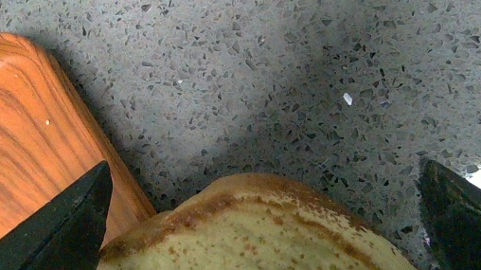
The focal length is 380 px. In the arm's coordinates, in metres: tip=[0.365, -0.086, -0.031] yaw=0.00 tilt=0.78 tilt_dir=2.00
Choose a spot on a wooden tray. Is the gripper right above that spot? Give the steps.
Wooden tray: at (11, 134)
Spot straight below the gripper: (257, 171)
Offset right in the picture: about -0.102 m
Offset up in the picture: about 0.010 m
Picture right, in the arm's axes = (cos(yaw), sin(yaw)) = (cos(0.00), sin(0.00)) = (1.000, 0.000)
Picture up, in the arm's axes = (-sin(yaw), cos(yaw)) = (0.000, 1.000)
Move = offset right * picture right + offset up * picture up = -0.102 * (1.000, 0.000) + 0.010 * (0.000, 1.000) = (-0.102, 0.010) m
Target = tip + move = (0.365, -0.086) + (-0.102, 0.010) = (0.263, -0.076) m
Length of the move = sqrt((-0.102)^2 + 0.010^2) = 0.102 m
Lined up (within 0.02 m)? 0.102 >= 0.02, so no
